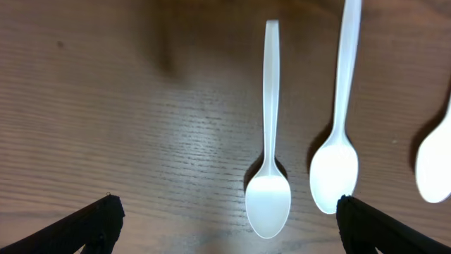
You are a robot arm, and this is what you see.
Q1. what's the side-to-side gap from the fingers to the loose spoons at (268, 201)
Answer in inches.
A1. 1.4 inches to the right

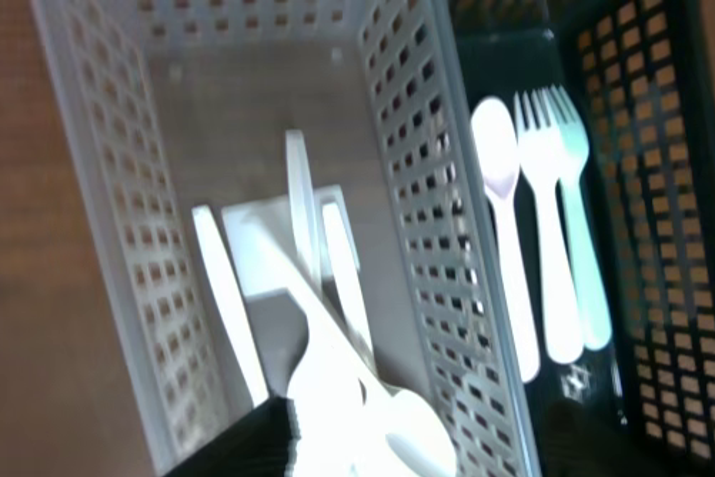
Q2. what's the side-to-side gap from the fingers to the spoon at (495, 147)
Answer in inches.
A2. 1.7 inches to the right

